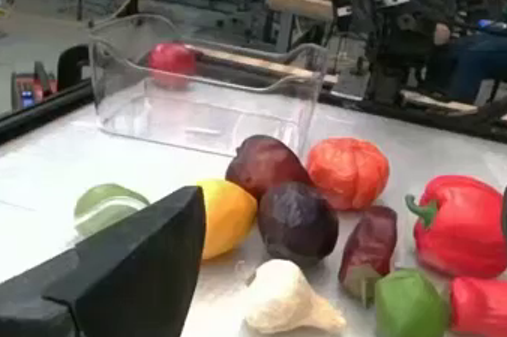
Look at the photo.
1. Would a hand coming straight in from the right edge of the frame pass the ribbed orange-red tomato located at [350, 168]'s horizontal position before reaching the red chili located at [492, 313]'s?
no
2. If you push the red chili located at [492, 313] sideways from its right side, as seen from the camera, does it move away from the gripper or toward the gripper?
toward the gripper
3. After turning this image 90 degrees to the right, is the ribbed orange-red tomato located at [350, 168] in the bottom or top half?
bottom
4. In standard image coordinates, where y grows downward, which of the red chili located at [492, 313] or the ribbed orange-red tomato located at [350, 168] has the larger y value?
the red chili
